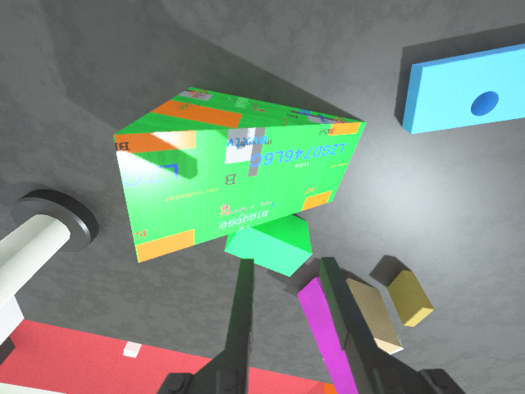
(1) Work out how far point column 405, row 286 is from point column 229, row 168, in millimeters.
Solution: 301
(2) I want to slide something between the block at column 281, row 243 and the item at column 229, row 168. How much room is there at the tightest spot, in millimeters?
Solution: 11
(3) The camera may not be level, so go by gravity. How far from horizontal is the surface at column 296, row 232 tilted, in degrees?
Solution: 90
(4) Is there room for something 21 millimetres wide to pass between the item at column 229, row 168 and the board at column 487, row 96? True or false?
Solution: true
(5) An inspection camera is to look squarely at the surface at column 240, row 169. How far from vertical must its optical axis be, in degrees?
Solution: 36
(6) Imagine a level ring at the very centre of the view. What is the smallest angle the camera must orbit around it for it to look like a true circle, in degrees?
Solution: 35
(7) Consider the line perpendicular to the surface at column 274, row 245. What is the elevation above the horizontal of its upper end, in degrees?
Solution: 90
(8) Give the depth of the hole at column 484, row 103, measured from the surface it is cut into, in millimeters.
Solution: 15
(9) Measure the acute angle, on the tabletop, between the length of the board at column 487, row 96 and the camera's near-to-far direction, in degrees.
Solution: 76
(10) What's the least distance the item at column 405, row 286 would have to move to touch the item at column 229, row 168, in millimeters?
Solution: 163
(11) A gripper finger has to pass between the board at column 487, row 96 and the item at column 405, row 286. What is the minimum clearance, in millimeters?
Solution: 208
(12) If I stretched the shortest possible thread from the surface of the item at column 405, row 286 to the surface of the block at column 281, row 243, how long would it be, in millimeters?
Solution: 163
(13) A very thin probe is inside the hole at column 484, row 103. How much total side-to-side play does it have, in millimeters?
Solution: 19
